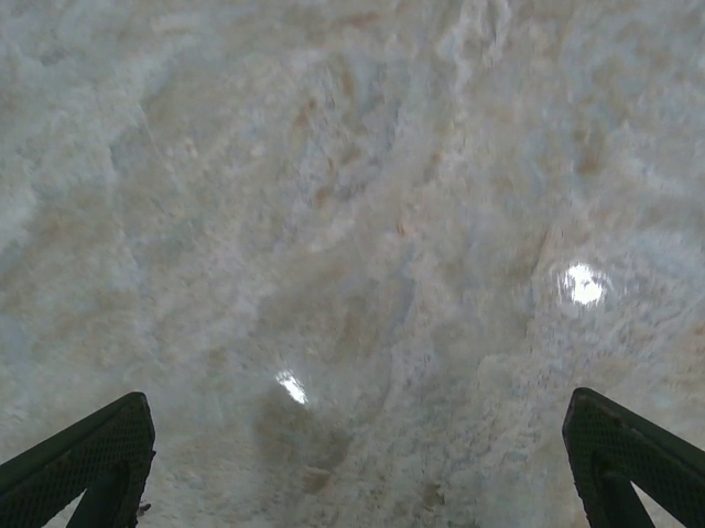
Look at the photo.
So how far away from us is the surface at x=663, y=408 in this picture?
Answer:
Roughly 11.9 centimeters
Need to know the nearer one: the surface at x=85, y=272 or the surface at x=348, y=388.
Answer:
The surface at x=348, y=388
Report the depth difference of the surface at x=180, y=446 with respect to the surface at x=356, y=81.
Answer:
Roughly -2.3 centimeters
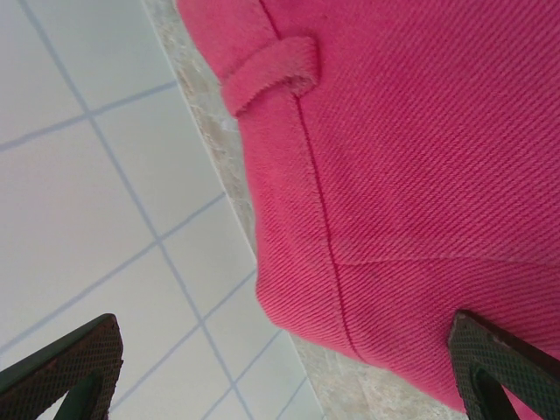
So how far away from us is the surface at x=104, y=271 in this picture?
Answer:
Roughly 20.1 centimeters
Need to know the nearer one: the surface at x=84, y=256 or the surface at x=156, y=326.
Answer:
The surface at x=84, y=256
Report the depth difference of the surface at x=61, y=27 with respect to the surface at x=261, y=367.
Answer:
Roughly -11.8 centimeters
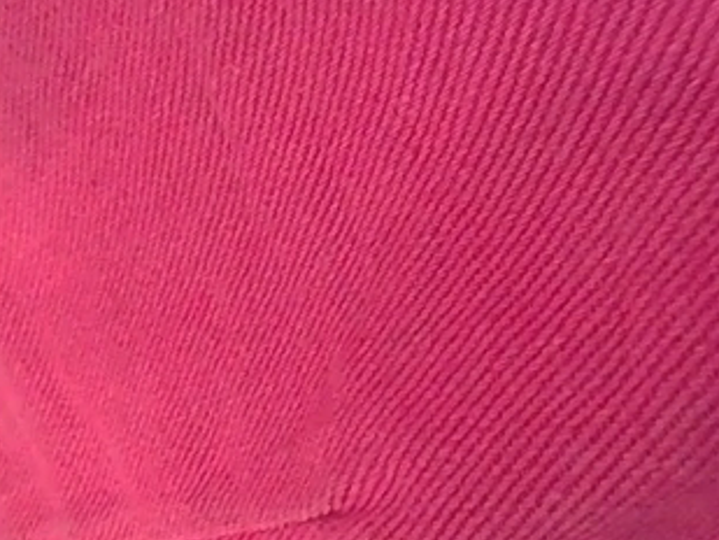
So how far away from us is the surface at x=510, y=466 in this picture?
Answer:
Roughly 8.6 centimeters
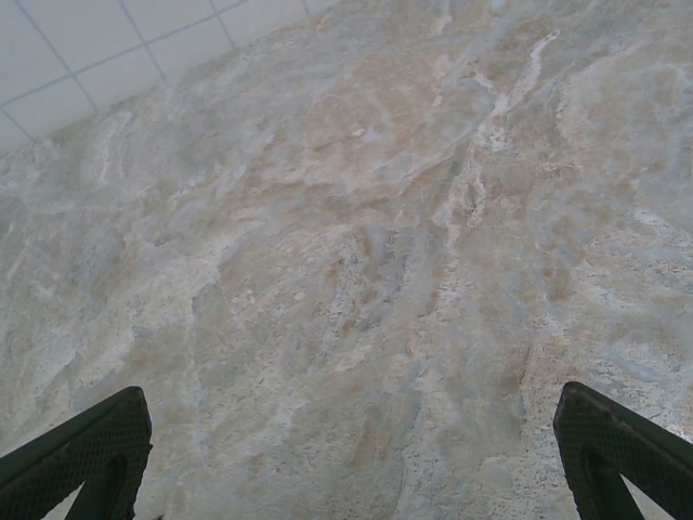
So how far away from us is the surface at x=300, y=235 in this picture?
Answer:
Roughly 23.0 centimeters
